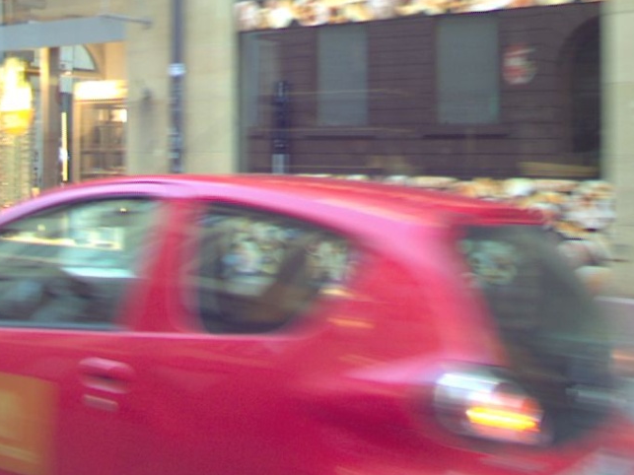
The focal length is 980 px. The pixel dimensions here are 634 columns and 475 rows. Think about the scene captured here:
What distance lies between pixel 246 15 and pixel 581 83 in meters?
6.02

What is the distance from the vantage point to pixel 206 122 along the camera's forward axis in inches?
313

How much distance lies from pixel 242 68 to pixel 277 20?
1.75 ft

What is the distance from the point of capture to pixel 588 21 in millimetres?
12521

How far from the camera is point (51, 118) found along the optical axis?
379 inches

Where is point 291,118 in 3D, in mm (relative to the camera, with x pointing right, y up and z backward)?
(-259, 1080, -9191)

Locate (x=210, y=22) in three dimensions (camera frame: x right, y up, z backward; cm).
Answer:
(-88, 172, -790)

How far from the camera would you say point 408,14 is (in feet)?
24.1

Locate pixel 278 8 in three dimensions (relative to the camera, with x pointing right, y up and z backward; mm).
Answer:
(-319, 1792, -7809)

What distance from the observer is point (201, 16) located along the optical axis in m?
7.94

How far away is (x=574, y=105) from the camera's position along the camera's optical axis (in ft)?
41.6

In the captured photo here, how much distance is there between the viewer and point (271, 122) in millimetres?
8527

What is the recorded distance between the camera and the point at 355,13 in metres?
7.39

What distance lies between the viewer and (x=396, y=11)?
7.29 meters
